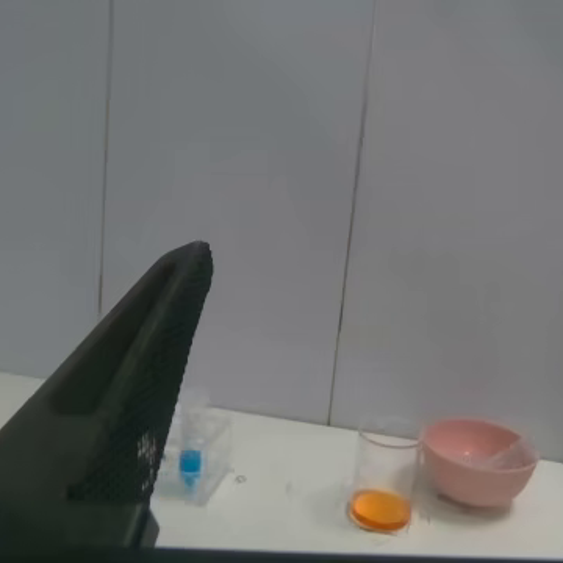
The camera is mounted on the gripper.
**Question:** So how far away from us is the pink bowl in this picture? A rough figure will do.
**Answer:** 72 cm.

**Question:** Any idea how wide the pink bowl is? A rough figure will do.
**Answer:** 14 cm.

